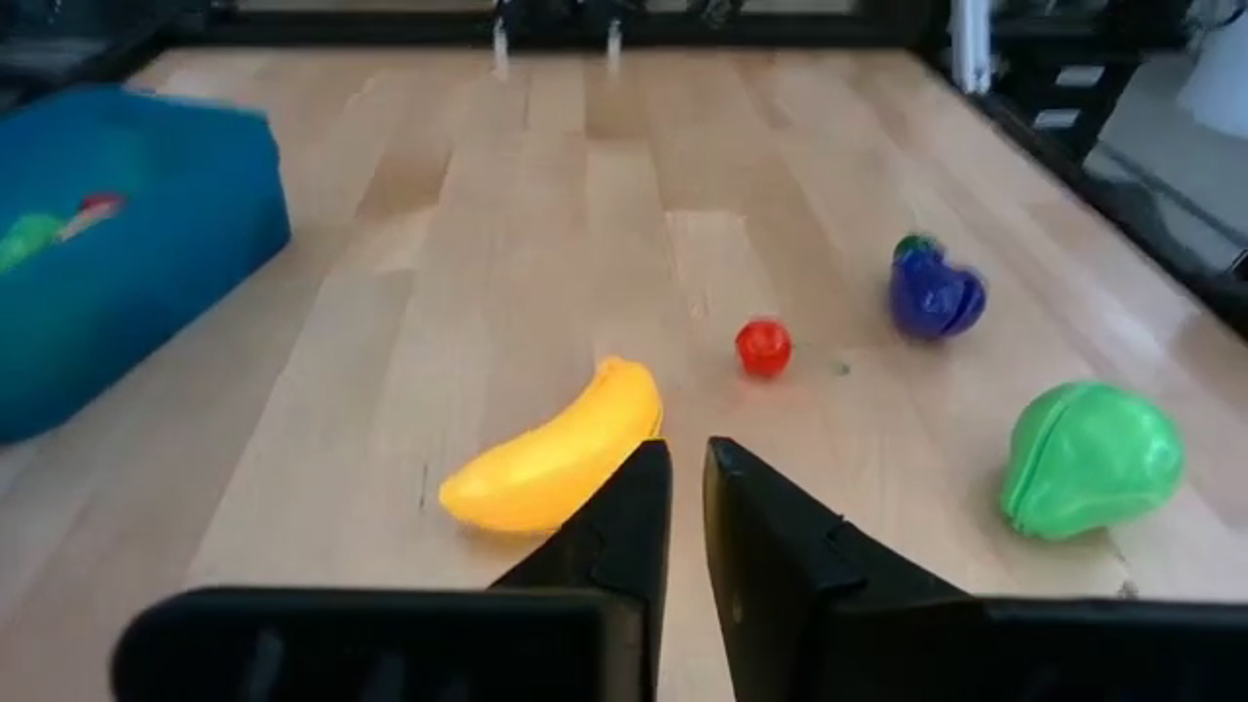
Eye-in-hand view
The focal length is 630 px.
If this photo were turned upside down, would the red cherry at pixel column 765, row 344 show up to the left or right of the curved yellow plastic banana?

left

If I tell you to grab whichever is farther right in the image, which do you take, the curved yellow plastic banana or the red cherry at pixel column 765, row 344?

the red cherry

